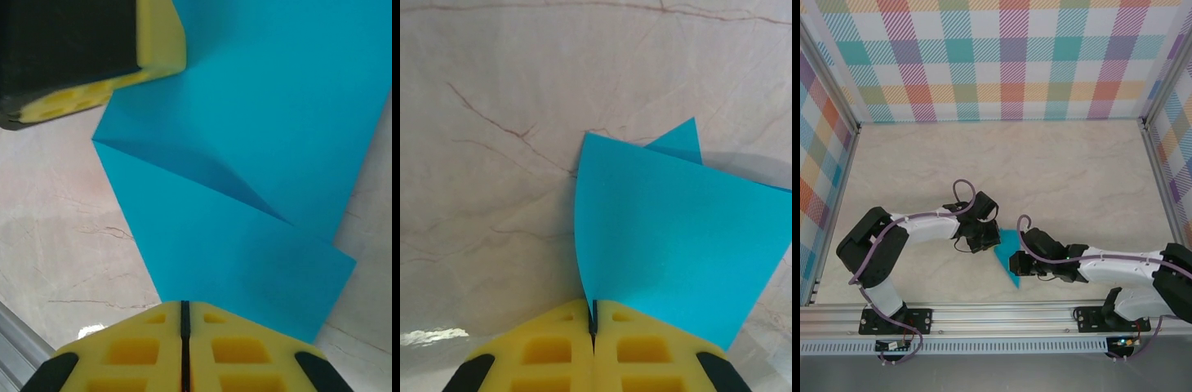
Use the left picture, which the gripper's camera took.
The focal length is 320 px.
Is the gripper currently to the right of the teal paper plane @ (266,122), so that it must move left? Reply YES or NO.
NO
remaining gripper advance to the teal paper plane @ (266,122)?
About 0.043 m
